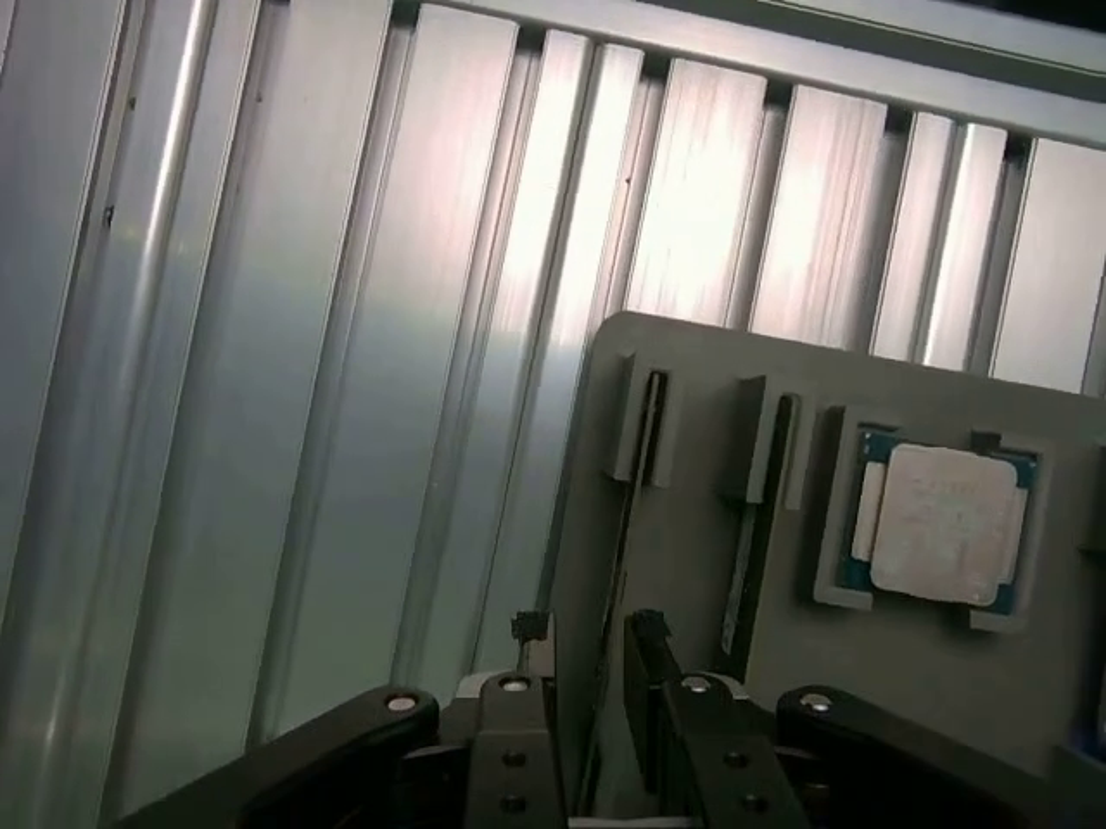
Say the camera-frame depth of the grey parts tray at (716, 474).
20.4 centimetres
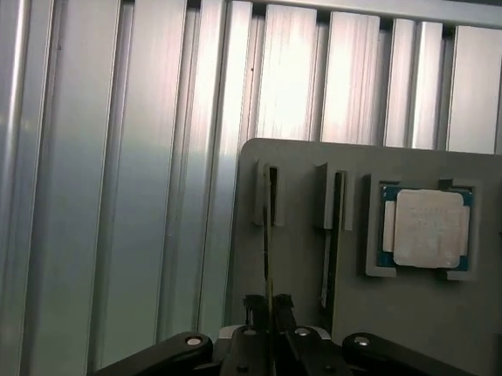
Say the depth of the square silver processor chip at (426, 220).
18.9 centimetres
